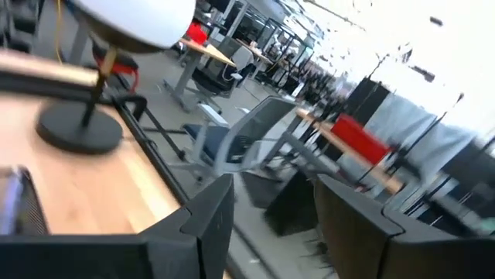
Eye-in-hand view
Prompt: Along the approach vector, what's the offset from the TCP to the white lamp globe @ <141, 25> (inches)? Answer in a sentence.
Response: In the gripper's forward direction, the gap from the tips to the white lamp globe @ <141, 25> measures 12.9 in.

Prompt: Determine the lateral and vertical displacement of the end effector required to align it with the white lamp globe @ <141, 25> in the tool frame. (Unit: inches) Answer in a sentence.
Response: To line the gripper up with the white lamp globe @ <141, 25>, it should move 7.0 in to the left and 3.5 in up.

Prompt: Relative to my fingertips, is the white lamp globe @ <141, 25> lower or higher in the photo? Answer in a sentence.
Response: The white lamp globe @ <141, 25> is higher in the photo.

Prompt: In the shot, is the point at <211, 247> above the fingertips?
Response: No.

